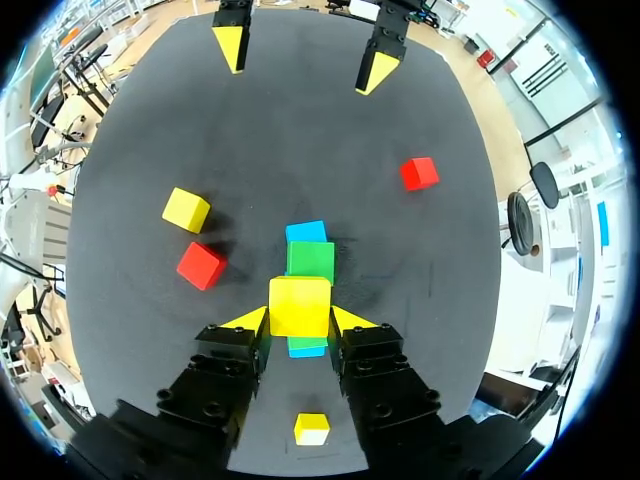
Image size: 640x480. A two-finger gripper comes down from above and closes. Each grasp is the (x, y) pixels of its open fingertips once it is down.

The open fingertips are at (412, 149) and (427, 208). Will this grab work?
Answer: Yes

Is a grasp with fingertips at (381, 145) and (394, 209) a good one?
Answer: No

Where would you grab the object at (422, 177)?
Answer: [[399, 160], [426, 197]]

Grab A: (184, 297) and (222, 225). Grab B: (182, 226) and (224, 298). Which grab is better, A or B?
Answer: A

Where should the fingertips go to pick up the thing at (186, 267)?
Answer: [[185, 249], [229, 282]]

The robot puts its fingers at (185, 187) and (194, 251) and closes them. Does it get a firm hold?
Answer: No

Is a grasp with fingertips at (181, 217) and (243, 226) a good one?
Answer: No

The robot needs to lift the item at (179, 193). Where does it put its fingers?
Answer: [[178, 234], [198, 190]]

